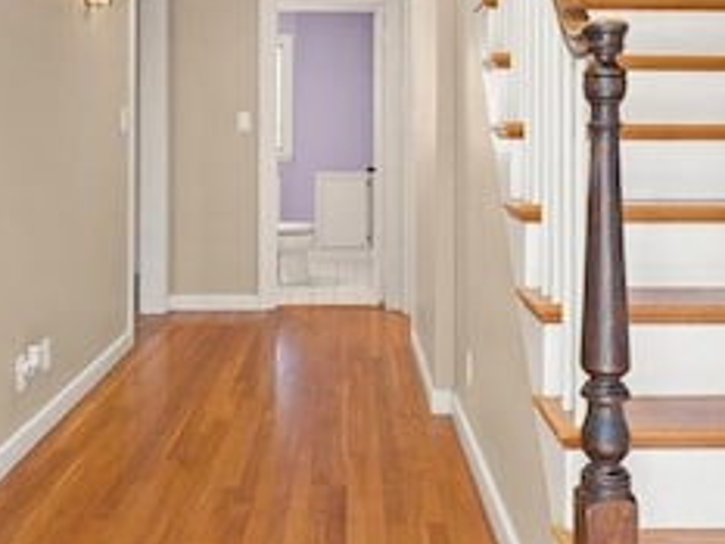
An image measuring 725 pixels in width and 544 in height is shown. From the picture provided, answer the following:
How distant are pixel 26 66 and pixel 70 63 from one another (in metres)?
0.54

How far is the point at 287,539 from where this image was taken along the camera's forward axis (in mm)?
3012

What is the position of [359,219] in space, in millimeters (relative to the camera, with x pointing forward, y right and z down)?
(9633, -25, -500)

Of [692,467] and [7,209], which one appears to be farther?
[7,209]

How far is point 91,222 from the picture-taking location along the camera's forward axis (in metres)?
4.69

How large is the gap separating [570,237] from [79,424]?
2706mm

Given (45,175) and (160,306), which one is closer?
(45,175)

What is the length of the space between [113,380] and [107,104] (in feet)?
4.08

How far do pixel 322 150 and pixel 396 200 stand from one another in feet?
14.3

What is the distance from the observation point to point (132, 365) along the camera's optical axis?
204 inches

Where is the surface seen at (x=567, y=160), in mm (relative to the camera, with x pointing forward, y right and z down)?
(2050, 399, -221)

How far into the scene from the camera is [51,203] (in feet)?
13.3

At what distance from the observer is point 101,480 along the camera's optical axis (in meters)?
3.53

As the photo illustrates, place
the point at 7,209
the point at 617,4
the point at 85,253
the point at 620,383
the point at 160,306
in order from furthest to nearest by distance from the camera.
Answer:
1. the point at 160,306
2. the point at 85,253
3. the point at 7,209
4. the point at 617,4
5. the point at 620,383

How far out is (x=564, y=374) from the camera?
6.89ft

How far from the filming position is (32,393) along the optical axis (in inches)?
153

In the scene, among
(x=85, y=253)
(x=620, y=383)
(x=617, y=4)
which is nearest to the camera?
(x=620, y=383)

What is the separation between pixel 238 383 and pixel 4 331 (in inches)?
56.2

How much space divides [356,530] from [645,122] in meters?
1.37

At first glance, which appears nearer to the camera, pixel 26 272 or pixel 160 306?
pixel 26 272

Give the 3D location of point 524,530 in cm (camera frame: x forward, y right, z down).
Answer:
(257, 38, 59)

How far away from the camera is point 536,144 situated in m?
2.40

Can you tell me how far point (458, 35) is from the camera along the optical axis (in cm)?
387
